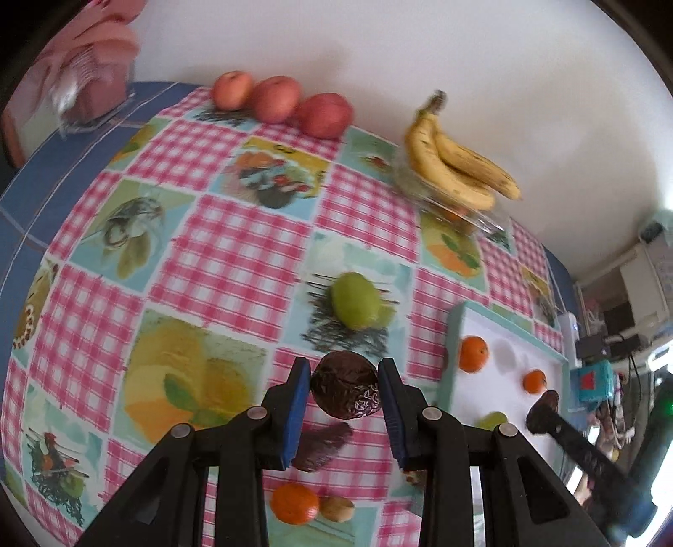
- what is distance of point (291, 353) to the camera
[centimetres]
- 20.7 cm
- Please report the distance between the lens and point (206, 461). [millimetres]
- 60 mm
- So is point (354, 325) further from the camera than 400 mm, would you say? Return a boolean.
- false
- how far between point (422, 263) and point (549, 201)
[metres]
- 0.404 m
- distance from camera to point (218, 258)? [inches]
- 8.4 in
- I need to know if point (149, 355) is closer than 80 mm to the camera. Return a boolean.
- false
